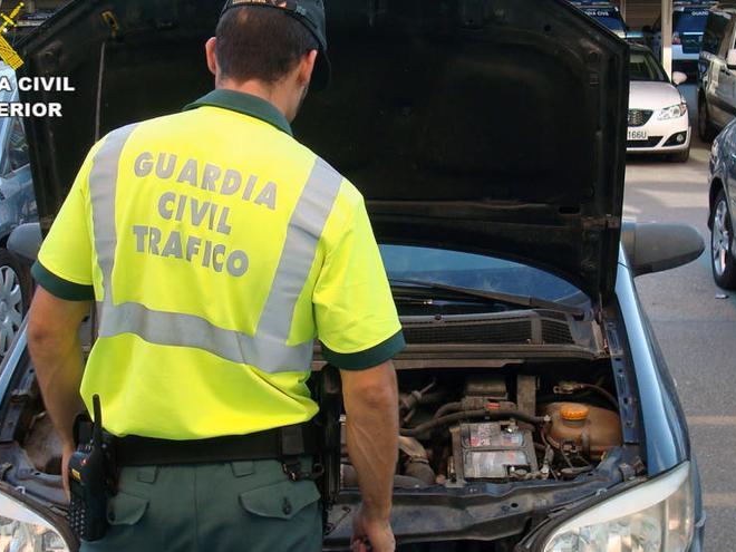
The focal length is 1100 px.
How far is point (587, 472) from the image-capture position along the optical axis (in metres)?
2.93

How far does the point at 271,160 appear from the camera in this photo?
2.04 metres

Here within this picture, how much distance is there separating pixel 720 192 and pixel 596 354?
5185 mm

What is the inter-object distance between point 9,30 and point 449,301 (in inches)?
658

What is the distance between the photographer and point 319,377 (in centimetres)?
234

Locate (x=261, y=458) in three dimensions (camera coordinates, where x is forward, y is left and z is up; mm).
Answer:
(2126, 206, -354)

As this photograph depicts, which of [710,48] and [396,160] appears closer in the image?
[396,160]

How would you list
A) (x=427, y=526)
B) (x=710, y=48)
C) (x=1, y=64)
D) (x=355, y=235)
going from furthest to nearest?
1. (x=710, y=48)
2. (x=1, y=64)
3. (x=427, y=526)
4. (x=355, y=235)

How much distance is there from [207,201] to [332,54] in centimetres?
144

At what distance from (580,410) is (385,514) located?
1.22 m

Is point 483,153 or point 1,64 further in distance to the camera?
point 1,64

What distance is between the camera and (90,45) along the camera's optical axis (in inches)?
122

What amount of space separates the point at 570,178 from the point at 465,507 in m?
1.29

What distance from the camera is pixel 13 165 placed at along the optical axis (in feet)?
22.4

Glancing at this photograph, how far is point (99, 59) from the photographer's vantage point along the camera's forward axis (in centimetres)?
317

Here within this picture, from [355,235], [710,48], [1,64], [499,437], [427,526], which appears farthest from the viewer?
[710,48]

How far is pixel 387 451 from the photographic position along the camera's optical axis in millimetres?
2138

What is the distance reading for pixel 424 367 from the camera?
3.44m

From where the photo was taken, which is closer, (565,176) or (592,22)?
(592,22)

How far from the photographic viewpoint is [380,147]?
366 cm

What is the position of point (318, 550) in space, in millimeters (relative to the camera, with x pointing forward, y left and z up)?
(2204, 99, -550)

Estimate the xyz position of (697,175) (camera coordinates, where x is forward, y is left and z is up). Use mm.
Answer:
(12998, -3871, 1179)

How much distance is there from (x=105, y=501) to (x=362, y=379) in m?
0.56
